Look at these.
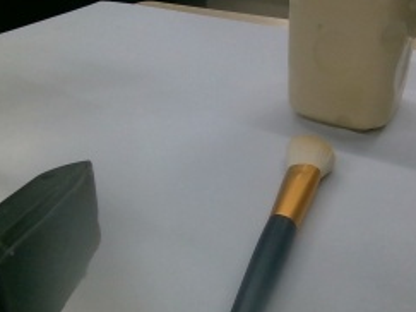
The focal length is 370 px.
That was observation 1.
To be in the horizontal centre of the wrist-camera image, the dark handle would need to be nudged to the left.
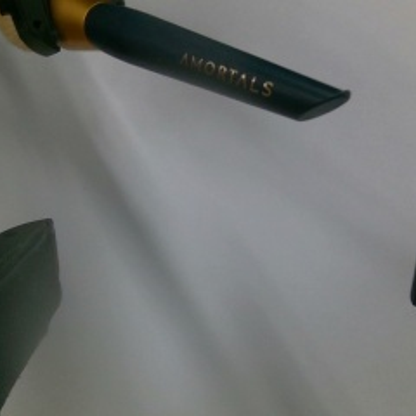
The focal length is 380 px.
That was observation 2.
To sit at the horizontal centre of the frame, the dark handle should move right.
